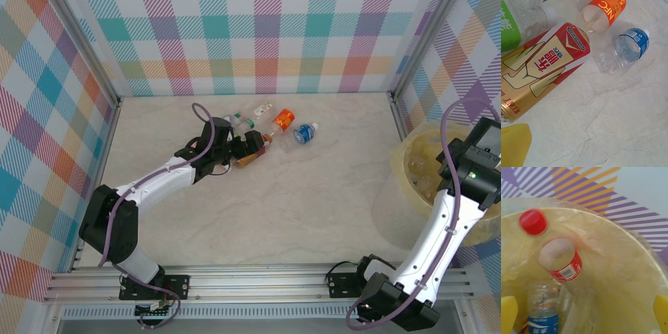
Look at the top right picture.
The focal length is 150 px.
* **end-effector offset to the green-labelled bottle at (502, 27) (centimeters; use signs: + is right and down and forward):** [-11, -4, 10]
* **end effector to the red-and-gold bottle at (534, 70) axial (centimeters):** 9
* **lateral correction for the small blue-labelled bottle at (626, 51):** right
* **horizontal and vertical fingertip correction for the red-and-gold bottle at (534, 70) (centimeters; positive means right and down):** [-8, 0]
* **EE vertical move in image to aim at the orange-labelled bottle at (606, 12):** up
